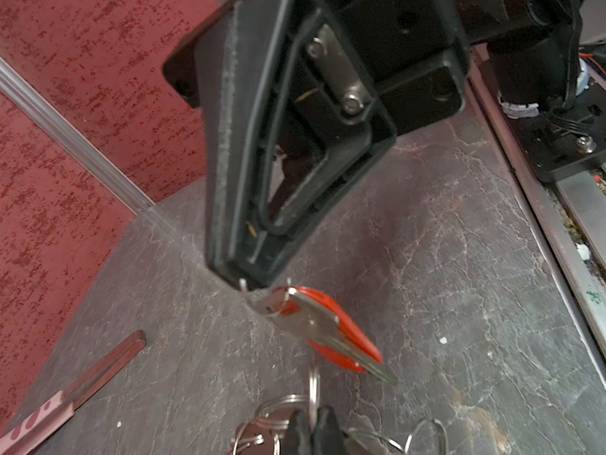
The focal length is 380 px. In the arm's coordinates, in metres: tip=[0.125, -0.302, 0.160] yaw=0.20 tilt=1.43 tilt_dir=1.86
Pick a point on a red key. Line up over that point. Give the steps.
Red key: pixel (324, 328)
Going straight down, the gripper lands: below the picture
Offset right in the picture ≈ 0.009 m
Offset up in the picture ≈ 0.022 m
Picture right, in the arm's axes = (cos(yaw), sin(yaw)) = (cos(0.20), sin(0.20)) = (0.980, 0.199)
Picture up, in the arm's axes = (-sin(yaw), cos(yaw)) = (-0.199, 0.980)
Move = offset right * picture right + offset up * picture up = 0.009 * (0.980, 0.199) + 0.022 * (-0.199, 0.980) = (0.004, 0.023) m
Target = tip + move = (0.125, -0.302) + (0.004, 0.023) = (0.129, -0.279) m
Length of the move = sqrt(0.004^2 + 0.023^2) = 0.023 m
Already lined up (within 0.02 m)? 0.023 >= 0.02, so no
